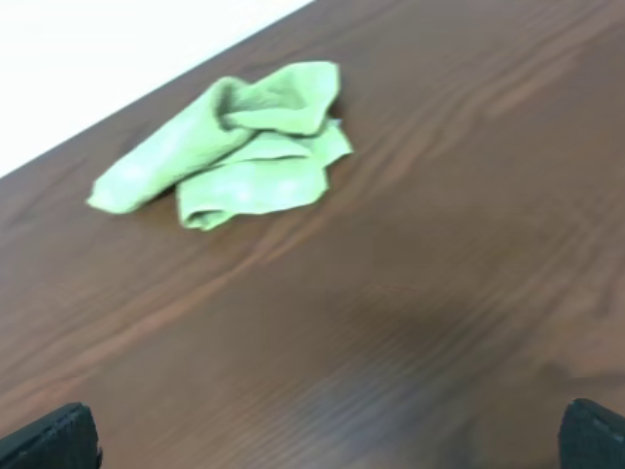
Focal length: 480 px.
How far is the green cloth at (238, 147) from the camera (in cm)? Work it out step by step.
Physical size: about 23.6 cm
Endpoints: (95, 184), (338, 122)
Size in pixels = sqrt((338 - 95)^2 + (184 - 122)^2) = 251 px
Depth = focal length * physical size / size in pixels = 480 * 23.6 / 251 = 45.1 cm
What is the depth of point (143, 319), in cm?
37.1
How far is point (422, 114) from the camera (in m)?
0.43
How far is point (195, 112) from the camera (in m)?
0.41
